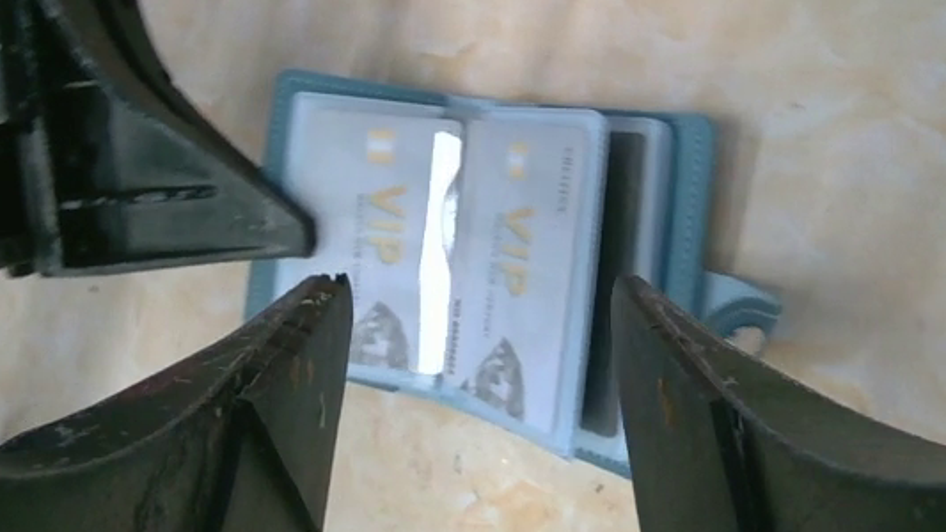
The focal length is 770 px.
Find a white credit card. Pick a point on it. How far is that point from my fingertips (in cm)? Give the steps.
Where the fingertips would meet: pixel (474, 292), depth ~ 14.9 cm
White credit card: pixel (371, 162), depth ~ 25.7 cm
Forward = object depth - fingertip depth = 25.7 - 14.9 = 10.8 cm
Right of the fingertips ~ -3.7 cm
Down from the fingertips ~ -2.8 cm
Total distance = sqrt(forward**2 + right**2 + down**2) = sqrt(10.8**2 + (-3.7)**2 + (-2.8)**2) = 11.8 cm
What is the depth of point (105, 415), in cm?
8.0
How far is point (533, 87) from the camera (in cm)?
25.6
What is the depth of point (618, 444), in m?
0.214
